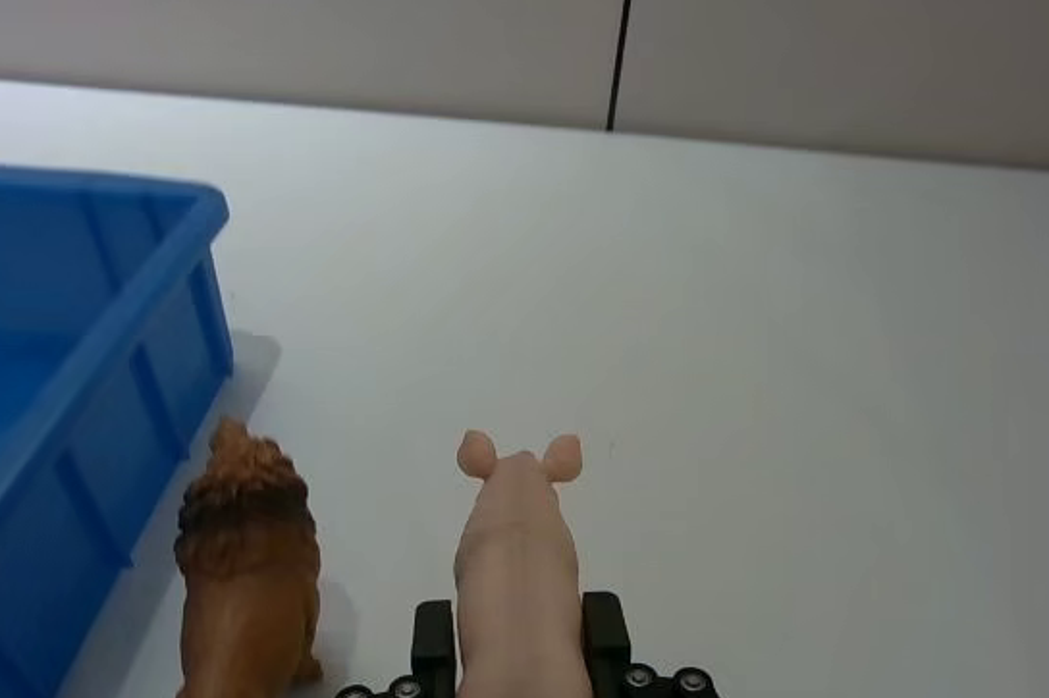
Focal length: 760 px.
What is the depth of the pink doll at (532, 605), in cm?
16.3
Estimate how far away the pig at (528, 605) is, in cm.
16.3
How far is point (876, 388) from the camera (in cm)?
32.0
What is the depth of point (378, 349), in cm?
32.4
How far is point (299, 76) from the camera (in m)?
0.497
